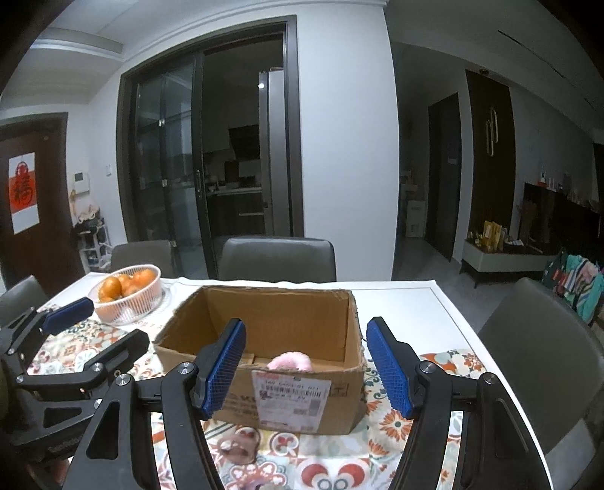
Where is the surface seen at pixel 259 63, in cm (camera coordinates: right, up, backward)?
(-56.2, 238.9, -204.6)

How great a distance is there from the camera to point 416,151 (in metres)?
2.99

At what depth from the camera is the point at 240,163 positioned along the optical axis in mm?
3491

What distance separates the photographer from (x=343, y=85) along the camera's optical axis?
42.83 inches

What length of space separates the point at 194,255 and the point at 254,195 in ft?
5.83

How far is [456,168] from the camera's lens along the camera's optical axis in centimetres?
219.6

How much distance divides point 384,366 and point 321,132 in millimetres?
1378

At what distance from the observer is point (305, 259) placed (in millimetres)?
687

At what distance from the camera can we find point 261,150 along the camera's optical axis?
59.97 inches

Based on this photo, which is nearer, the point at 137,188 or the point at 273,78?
the point at 273,78

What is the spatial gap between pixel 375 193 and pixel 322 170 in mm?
348

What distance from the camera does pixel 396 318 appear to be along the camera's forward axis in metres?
0.48

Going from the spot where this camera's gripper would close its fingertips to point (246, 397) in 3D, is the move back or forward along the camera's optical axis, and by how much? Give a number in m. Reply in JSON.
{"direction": "forward", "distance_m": 0.087}

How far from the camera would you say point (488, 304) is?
159.6 centimetres

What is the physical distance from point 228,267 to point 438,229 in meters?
3.03

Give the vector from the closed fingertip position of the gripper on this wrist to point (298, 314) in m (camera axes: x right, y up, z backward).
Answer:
(-0.011, -0.044, -0.207)

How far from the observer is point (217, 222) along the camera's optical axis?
342.9 centimetres

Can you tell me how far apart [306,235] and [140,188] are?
1.49 m

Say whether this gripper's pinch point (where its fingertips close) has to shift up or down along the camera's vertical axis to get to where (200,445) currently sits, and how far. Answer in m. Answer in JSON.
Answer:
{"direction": "down", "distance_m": 0.017}

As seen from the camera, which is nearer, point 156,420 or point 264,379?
point 264,379

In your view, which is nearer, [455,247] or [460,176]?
[460,176]

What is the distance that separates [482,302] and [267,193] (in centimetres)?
206.7

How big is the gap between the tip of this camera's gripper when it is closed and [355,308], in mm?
161

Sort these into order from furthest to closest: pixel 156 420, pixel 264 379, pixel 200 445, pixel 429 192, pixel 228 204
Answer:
pixel 228 204, pixel 429 192, pixel 156 420, pixel 264 379, pixel 200 445

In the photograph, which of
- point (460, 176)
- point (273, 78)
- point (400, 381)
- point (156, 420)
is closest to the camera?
point (400, 381)

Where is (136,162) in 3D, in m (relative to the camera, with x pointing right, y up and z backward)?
(-1.427, 0.826, -1.458)

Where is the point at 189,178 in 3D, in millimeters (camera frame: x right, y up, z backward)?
(-862, 604, -1511)
